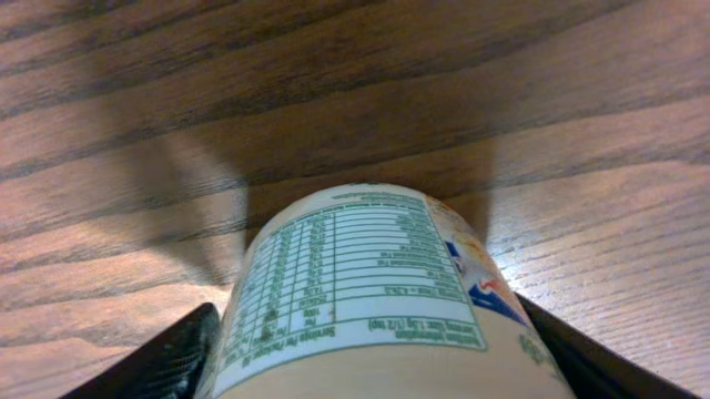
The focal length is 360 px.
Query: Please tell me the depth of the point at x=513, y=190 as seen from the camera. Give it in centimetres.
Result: 9.4cm
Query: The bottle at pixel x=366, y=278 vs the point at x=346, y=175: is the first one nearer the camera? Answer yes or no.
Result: yes
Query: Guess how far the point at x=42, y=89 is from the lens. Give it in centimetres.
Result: 7.7cm
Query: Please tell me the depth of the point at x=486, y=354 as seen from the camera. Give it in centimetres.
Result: 5.0cm
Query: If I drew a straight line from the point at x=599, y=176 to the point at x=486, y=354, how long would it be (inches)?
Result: 2.7in
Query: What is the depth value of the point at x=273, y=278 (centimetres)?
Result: 6.8cm
